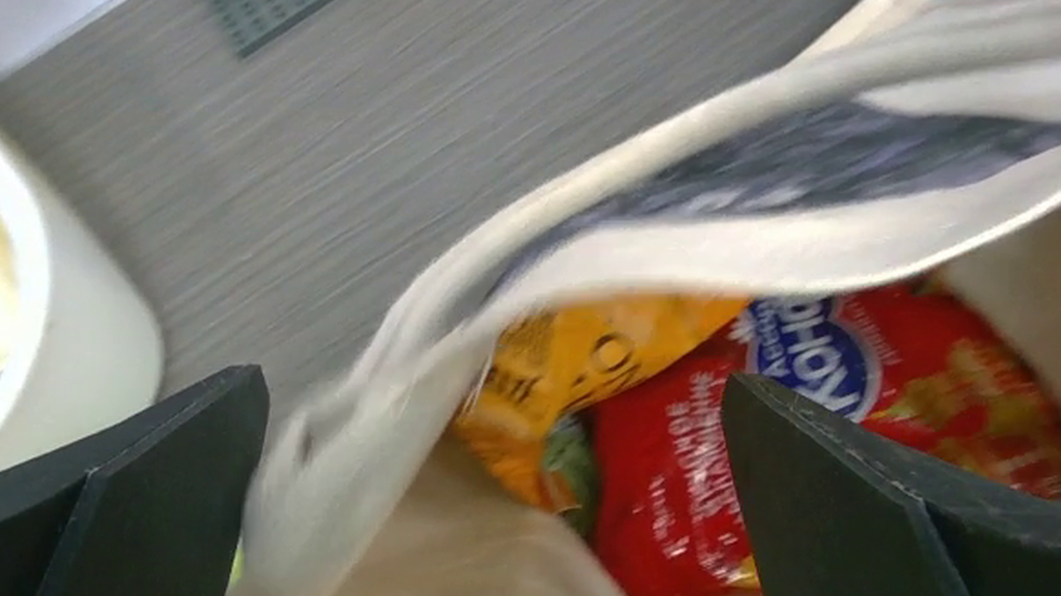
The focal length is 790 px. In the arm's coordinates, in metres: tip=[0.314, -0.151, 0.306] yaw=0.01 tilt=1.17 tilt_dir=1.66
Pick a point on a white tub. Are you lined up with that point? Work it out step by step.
White tub: at (79, 378)
Going straight down, the gripper lands at: (585, 465)
Offset right in the picture ≈ -0.257 m
Offset up in the picture ≈ 0.046 m
Picture right, in the arm's axes = (cos(yaw), sin(yaw)) = (cos(0.01), sin(0.01)) = (1.000, 0.010)
Picture up, in the arm's axes = (-sin(yaw), cos(yaw)) = (-0.010, 1.000)
Move = offset right × picture right + offset up × picture up = -0.257 × (1.000, 0.010) + 0.046 × (-0.010, 1.000) = (-0.257, 0.043) m
Goal = tip + move = (0.314, -0.151) + (-0.257, 0.043) = (0.057, -0.108) m
Distance to move = √((-0.257)² + 0.043²) = 0.261 m
Lined up (within 0.02 m)? 0.261 ≥ 0.02, so no
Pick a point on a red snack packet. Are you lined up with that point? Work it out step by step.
Red snack packet: at (890, 354)
Going straight down, the gripper lands at: (585, 465)
Offset right in the picture ≈ 0.137 m
Offset up in the picture ≈ 0.047 m
Picture right, in the arm's axes = (cos(yaw), sin(yaw)) = (cos(0.01), sin(0.01)) = (1.000, 0.010)
Picture up, in the arm's axes = (-sin(yaw), cos(yaw)) = (-0.010, 1.000)
Move = offset right × picture right + offset up × picture up = 0.137 × (1.000, 0.010) + 0.047 × (-0.010, 1.000) = (0.137, 0.048) m
Goal = tip + move = (0.314, -0.151) + (0.137, 0.048) = (0.451, -0.103) m
Distance to move = √(0.137² + 0.048²) = 0.145 m
Lined up (within 0.02 m)? 0.145 ≥ 0.02, so no
